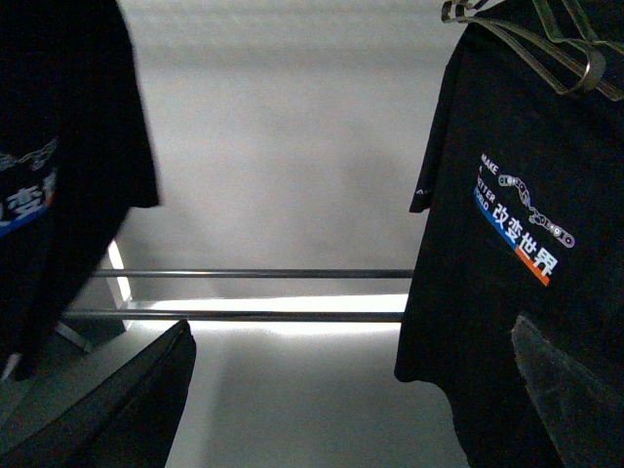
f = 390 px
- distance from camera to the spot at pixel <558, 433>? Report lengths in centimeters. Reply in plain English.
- The camera sees the spot at pixel <558, 433> at a depth of 8.3 cm.
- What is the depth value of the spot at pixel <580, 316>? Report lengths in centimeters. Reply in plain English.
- In camera coordinates, the spot at pixel <580, 316> has a depth of 41.6 cm.
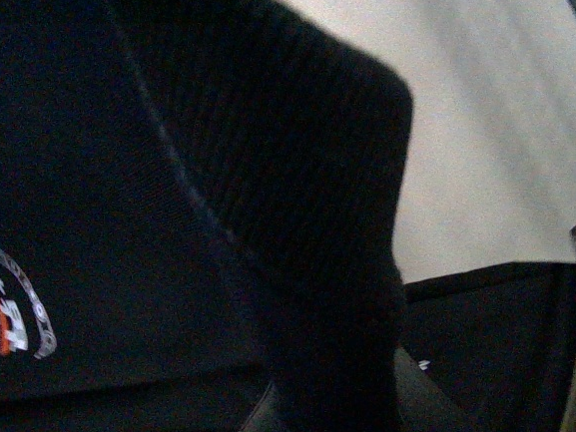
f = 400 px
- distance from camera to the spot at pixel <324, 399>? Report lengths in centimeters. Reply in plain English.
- The camera sees the spot at pixel <324, 399> at a depth of 6.7 cm.
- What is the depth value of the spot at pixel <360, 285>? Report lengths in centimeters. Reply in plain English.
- In camera coordinates, the spot at pixel <360, 285> has a depth of 6.9 cm.
